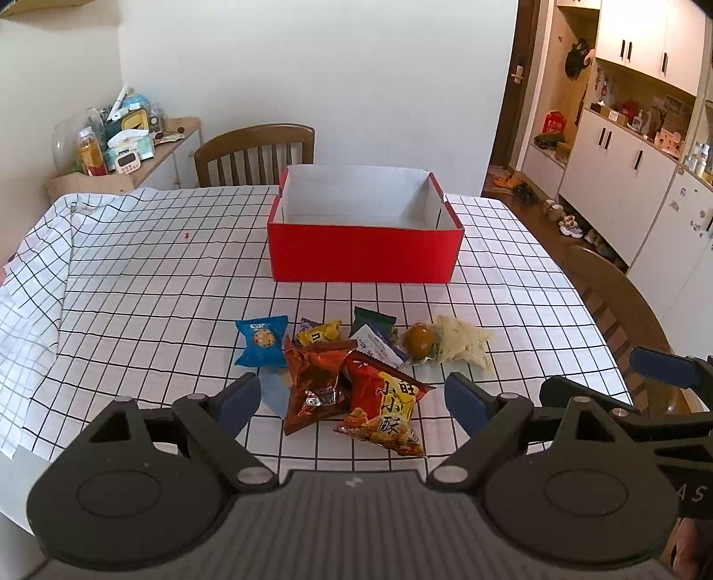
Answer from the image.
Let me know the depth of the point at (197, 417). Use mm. It's 79mm away.
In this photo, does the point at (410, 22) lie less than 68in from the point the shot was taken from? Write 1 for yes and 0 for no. 1
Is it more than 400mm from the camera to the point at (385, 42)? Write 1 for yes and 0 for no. 1
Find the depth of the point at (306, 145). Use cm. I'd estimate 114cm.
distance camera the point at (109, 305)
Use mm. That's 446mm.
